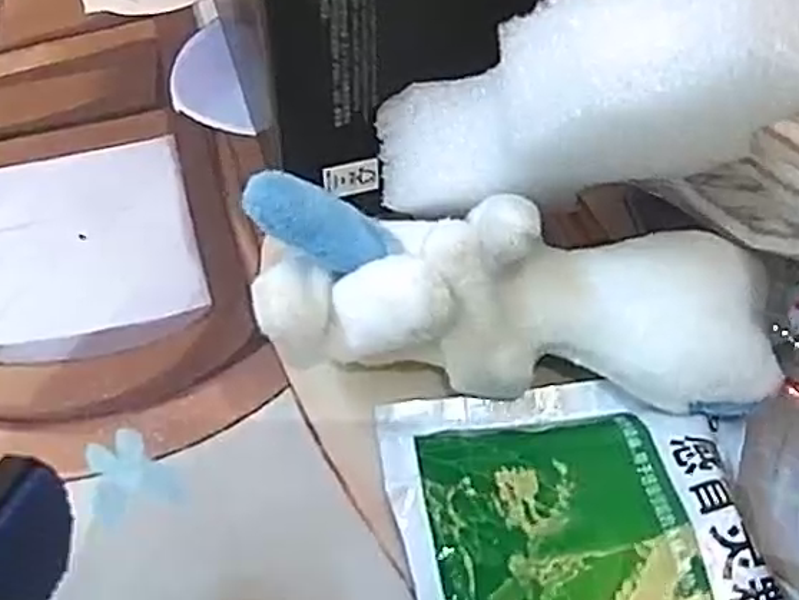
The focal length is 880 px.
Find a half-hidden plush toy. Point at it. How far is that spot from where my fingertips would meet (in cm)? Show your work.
Where the fingertips would meet: at (440, 436), depth ≈ 13.1 cm
Half-hidden plush toy: at (520, 294), depth ≈ 15.3 cm
Ahead = object depth − fingertip depth = 15.3 − 13.1 = 2.2 cm
Right of the fingertips ≈ 1.4 cm
Down from the fingertips ≈ -2.0 cm
Total distance = √(ahead² + right² + down²) = √(2.2² + 1.4² + (-2.0)²) = 3.3 cm
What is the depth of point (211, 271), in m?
0.187
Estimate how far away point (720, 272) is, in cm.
15.1
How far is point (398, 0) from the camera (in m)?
0.165
